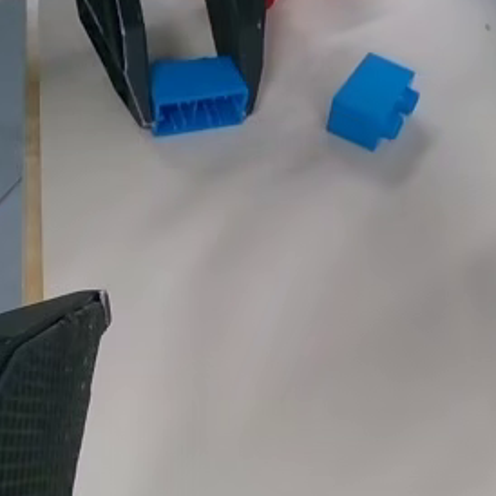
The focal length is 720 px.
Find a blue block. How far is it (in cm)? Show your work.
Location: (198, 93)
Edge pixels: (152, 99), (249, 91)
Size in pixels = sqrt((249 - 152)^2 + (99 - 91)^2) = 97 px
Real size: about 3.2 cm
Distance from the camera = focal length * real size / size in pixels = 720 * 3.2 / 97 = 23.8 cm
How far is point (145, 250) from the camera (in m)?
0.216
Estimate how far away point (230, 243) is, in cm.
22.2
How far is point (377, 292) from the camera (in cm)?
21.8
